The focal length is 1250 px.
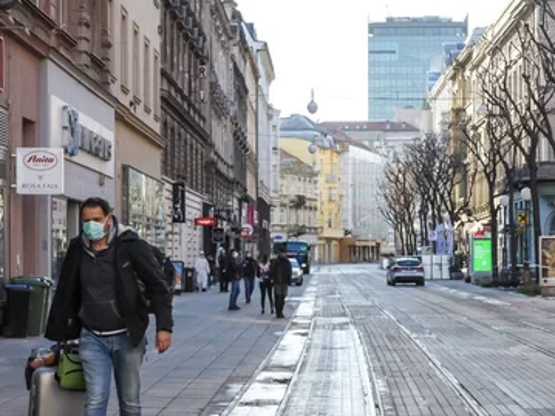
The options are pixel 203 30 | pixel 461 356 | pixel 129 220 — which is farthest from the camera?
pixel 203 30

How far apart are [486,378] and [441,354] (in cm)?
348

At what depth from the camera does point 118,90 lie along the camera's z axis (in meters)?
34.8

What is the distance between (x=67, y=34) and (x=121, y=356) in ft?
64.9

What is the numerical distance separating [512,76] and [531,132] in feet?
106

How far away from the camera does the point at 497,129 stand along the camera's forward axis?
2895 inches

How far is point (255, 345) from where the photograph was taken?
817 inches

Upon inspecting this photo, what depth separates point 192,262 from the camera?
2122 inches

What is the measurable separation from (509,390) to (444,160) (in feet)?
214

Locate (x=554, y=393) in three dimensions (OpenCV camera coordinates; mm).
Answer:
(2974, 1995, 13480)

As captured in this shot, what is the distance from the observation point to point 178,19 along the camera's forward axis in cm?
4927

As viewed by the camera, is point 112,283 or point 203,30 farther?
point 203,30

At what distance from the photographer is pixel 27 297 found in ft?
70.3

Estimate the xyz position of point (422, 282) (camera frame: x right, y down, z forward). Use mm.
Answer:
(7282, 3722, 62747)

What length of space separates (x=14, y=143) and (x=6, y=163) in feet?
2.06

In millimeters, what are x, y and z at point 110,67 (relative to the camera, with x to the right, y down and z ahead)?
(-4428, -3731, 33024)

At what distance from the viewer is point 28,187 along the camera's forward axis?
21.0 metres

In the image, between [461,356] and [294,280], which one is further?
[294,280]

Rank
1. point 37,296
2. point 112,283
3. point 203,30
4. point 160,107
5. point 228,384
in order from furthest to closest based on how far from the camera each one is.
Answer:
point 203,30 > point 160,107 > point 37,296 > point 228,384 > point 112,283

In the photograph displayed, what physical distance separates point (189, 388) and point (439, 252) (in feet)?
213

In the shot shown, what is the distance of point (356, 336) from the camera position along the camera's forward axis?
76.1 feet

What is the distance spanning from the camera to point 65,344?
26.9ft

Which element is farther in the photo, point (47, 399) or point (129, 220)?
point (129, 220)
